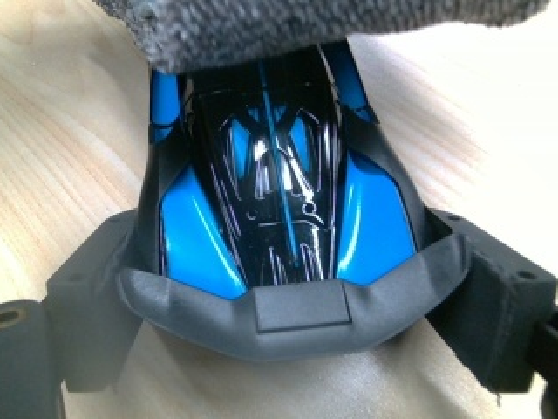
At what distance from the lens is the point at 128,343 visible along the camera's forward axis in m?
0.07

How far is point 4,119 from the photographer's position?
0.13 meters

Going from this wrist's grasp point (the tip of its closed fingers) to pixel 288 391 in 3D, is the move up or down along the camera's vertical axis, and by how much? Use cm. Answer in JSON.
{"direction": "down", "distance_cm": 3.7}

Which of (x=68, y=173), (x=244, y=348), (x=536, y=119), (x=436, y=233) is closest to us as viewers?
(x=244, y=348)

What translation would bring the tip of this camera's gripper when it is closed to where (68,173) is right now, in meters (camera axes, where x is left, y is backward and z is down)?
(0.068, -0.006, -0.018)

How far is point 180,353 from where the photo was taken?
0.09 m

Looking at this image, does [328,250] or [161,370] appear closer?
[328,250]

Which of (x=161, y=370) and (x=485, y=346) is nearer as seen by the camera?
(x=485, y=346)

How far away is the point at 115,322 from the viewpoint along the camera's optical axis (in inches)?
2.67

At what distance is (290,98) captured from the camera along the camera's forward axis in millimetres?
82

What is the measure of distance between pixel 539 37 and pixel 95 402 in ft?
0.68

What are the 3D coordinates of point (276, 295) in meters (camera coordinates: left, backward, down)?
(0.001, -0.061, 0.014)

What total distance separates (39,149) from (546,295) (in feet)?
0.47

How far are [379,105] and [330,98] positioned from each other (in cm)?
6.3

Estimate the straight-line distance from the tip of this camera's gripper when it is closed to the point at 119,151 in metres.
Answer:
0.06

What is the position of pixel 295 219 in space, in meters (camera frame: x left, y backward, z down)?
(-0.003, -0.072, 0.002)

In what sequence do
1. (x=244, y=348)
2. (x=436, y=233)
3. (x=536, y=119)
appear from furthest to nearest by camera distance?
(x=536, y=119), (x=436, y=233), (x=244, y=348)

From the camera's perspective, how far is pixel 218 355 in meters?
0.09

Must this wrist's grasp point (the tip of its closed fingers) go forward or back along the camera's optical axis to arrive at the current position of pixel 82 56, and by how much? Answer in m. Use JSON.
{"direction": "forward", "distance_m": 0.034}

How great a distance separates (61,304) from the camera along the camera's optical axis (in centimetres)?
5.9

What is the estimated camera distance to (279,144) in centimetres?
7.7

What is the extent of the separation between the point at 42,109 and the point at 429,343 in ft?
0.48

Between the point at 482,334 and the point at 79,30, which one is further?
the point at 79,30

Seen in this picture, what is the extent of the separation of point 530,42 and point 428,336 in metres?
0.14

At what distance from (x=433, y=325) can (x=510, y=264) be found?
3.4 cm

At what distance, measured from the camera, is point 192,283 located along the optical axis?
64mm

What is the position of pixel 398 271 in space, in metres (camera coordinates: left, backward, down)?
(-0.020, -0.065, 0.010)
